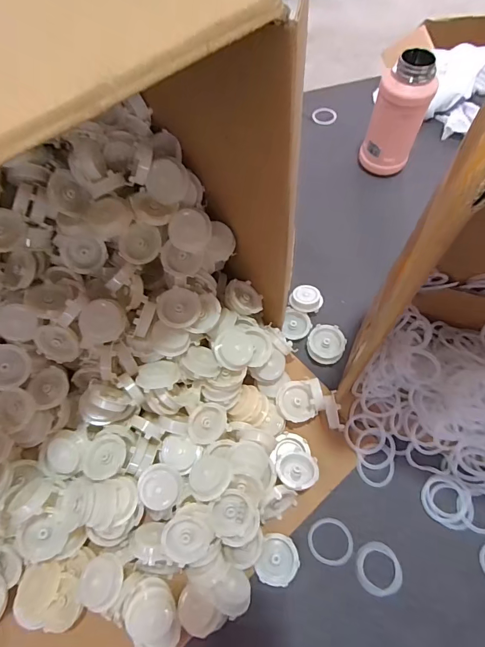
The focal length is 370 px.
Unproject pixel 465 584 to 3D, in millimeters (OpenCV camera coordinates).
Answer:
(292, 342, 488)

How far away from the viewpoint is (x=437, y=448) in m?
0.539

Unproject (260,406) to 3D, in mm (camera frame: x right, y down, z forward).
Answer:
(27, 122, 548)

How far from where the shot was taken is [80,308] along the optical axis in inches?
18.79

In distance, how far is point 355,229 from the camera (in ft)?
2.560

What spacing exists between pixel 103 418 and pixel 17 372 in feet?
0.419

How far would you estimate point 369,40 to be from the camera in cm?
217.9

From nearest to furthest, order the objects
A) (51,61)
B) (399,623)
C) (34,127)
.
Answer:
(34,127) → (51,61) → (399,623)

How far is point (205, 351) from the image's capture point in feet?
1.742

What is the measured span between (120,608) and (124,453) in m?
0.176

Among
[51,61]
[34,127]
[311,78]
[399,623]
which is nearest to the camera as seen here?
[34,127]

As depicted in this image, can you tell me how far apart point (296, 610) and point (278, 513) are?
128 mm

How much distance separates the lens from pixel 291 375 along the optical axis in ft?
2.010

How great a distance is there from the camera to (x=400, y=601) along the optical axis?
1.611 feet

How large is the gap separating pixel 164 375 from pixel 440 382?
0.383 metres

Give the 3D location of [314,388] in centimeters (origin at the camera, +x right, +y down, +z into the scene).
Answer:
(10.5, 9.5, 54.4)

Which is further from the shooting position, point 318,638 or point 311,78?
point 311,78

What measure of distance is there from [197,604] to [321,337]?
40.8 cm

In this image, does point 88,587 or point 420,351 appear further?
point 420,351

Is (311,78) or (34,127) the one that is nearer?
(34,127)

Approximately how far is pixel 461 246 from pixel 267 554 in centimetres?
48.0

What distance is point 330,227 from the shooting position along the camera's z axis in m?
0.810

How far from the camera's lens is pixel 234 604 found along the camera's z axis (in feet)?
1.481
